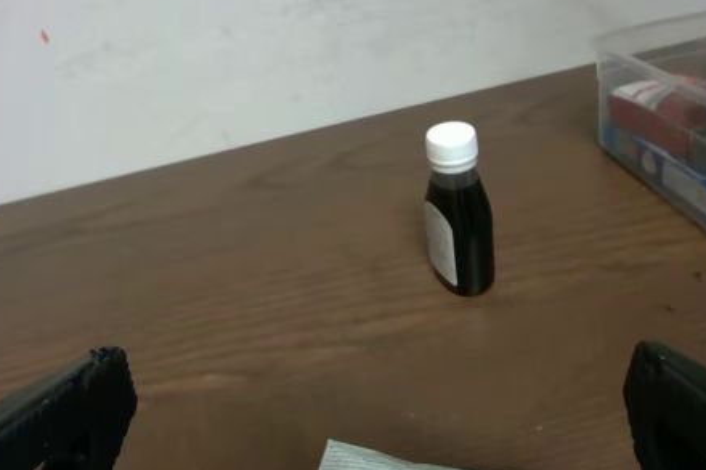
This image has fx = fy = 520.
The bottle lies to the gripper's right.
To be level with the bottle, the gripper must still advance 20.5cm.
